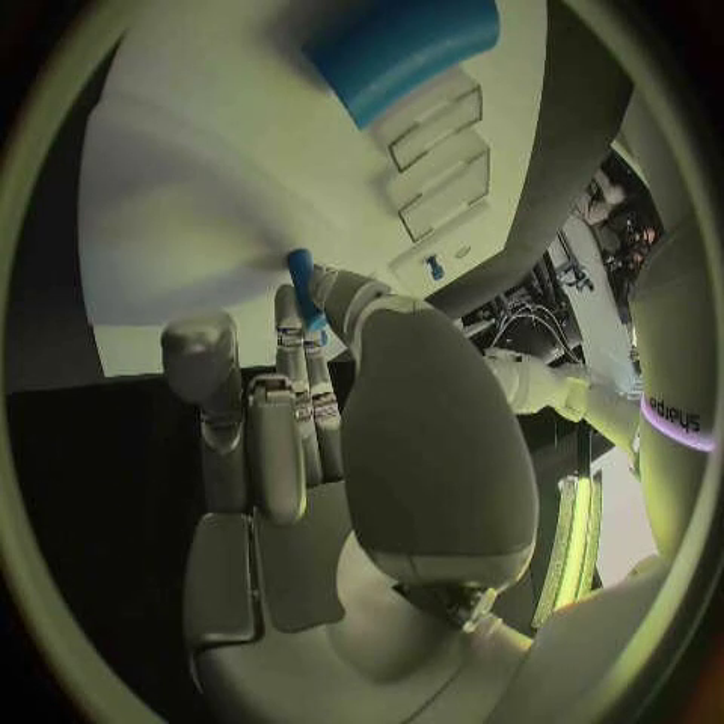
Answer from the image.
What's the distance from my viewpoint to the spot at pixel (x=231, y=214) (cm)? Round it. ~8 cm
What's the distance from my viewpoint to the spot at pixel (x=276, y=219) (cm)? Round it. ~10 cm
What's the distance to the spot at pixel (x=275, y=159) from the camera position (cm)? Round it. ~7 cm
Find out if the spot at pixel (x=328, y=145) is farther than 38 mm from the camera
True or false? true
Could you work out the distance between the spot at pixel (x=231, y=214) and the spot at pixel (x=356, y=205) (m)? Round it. ~0.07 m
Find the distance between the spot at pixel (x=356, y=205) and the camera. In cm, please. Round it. ~11 cm
